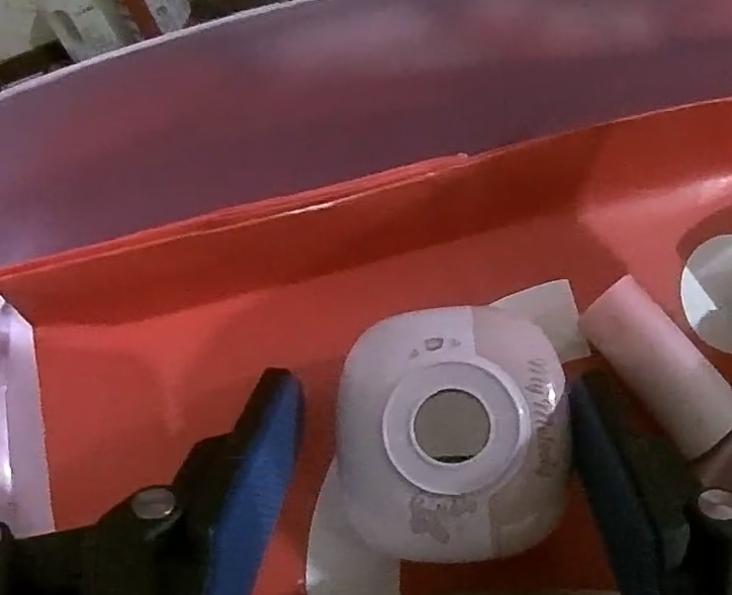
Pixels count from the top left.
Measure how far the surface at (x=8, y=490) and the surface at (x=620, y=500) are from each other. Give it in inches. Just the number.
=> 5.4
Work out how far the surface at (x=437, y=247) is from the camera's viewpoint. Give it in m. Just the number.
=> 0.142
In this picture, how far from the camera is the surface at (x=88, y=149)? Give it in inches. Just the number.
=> 4.3
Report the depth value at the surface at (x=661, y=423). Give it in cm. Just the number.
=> 11.7
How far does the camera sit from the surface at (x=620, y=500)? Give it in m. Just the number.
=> 0.084
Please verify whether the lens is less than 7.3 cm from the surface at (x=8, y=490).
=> nope
